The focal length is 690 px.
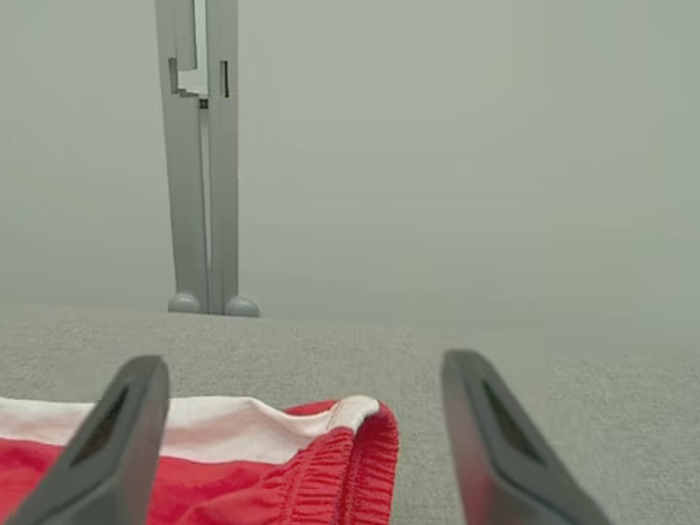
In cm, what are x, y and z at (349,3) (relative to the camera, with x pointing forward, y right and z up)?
(67.4, -0.2, 24.5)

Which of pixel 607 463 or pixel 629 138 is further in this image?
pixel 629 138

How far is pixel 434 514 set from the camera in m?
0.308

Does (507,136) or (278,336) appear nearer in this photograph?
(278,336)

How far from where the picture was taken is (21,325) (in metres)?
0.444

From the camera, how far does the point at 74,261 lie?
77.9 centimetres

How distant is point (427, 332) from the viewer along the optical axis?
19.23 inches

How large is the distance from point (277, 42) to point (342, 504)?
1.794 feet

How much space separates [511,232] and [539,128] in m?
0.111

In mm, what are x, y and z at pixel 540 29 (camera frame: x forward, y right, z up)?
(681, 177, 217)

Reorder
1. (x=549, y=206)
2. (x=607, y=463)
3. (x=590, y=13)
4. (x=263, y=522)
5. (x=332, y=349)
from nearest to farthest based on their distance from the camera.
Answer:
(x=263, y=522), (x=607, y=463), (x=332, y=349), (x=590, y=13), (x=549, y=206)

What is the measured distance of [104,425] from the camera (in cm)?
9.0

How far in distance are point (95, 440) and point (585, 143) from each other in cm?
70.2

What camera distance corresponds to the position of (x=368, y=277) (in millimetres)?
782

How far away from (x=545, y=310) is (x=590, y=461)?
44.8 centimetres

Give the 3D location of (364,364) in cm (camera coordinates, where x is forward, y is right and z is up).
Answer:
(43.1, 0.9, -6.5)

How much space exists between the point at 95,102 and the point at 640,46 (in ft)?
1.765

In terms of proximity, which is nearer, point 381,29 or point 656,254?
point 381,29

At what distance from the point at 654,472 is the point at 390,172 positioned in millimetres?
444

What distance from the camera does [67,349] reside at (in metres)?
0.416

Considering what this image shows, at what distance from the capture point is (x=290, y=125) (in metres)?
0.718

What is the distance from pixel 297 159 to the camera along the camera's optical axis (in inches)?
28.84

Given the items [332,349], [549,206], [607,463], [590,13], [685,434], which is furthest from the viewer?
[549,206]
